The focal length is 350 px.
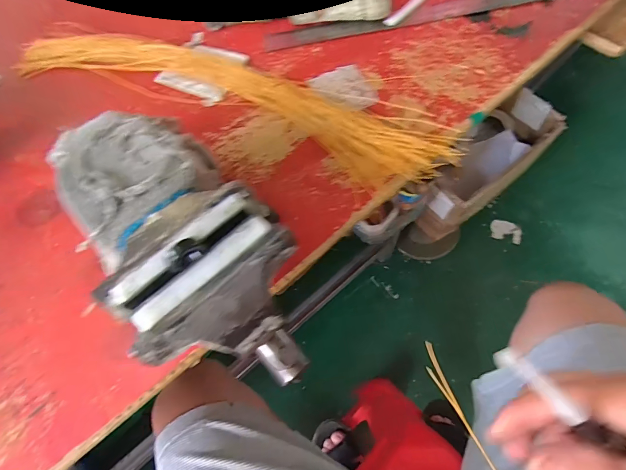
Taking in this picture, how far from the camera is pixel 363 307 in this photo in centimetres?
103.5

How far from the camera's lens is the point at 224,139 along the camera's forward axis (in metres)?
0.384

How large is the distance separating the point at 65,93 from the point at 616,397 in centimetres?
56.5

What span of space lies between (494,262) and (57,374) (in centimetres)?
112.5

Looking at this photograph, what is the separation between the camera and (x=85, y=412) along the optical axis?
28.7 centimetres

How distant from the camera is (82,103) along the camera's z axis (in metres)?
0.417

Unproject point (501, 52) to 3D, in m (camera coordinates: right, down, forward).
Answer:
(0.216, -0.208, 0.400)

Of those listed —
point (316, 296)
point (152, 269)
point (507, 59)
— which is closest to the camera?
point (152, 269)

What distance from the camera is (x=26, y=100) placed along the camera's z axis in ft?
1.384

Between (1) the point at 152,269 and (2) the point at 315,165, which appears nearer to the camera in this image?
(1) the point at 152,269

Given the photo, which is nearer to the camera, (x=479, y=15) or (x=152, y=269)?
(x=152, y=269)

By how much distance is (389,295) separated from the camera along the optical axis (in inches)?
41.46

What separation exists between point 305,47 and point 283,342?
1.183ft

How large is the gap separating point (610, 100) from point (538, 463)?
2.082m

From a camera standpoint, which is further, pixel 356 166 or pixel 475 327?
pixel 475 327

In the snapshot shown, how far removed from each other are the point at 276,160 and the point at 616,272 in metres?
1.171

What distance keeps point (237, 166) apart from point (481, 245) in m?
0.973

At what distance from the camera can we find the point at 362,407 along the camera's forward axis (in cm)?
79.6

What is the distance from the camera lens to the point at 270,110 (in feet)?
1.274

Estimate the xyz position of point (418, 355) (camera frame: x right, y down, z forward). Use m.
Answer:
(0.298, 0.338, 0.986)

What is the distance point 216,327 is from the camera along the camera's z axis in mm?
188

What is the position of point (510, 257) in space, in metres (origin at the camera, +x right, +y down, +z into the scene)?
(0.631, 0.072, 1.114)

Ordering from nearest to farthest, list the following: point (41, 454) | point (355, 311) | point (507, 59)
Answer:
1. point (41, 454)
2. point (507, 59)
3. point (355, 311)
